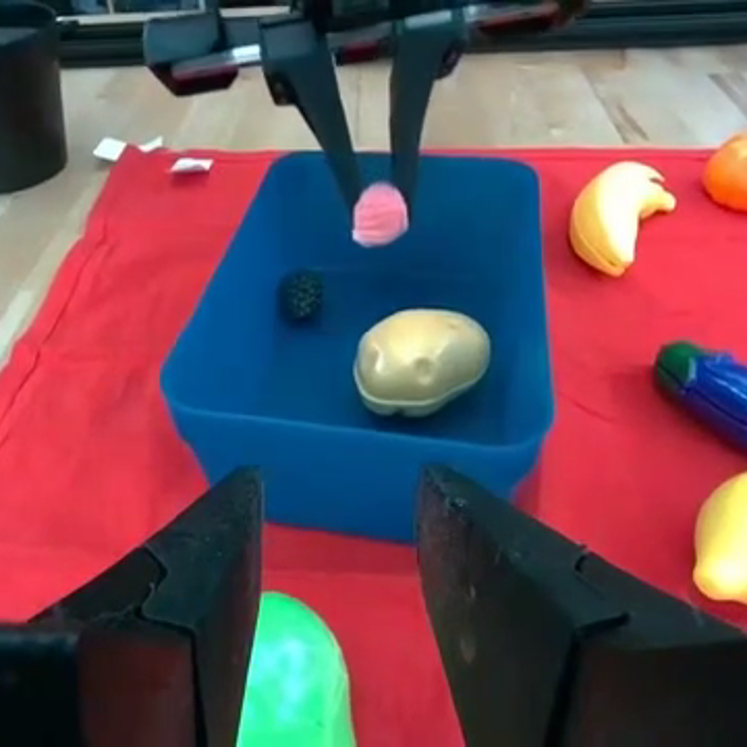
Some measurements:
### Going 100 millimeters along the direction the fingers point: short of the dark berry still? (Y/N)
Y

